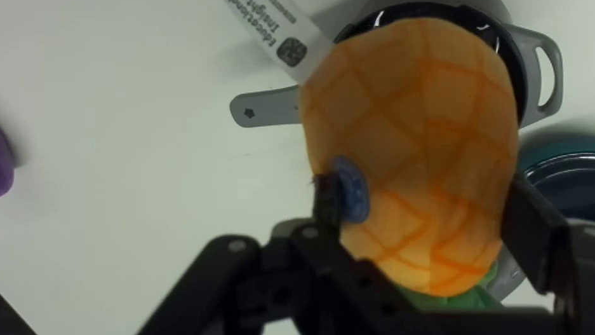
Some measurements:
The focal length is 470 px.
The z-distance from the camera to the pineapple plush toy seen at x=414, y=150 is 146 mm.
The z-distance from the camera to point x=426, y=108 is 146 mm.
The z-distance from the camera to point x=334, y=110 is 161 mm.
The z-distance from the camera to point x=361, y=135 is 154 mm.
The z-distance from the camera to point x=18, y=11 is 390 mm.
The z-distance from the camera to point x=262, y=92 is 315 mm.
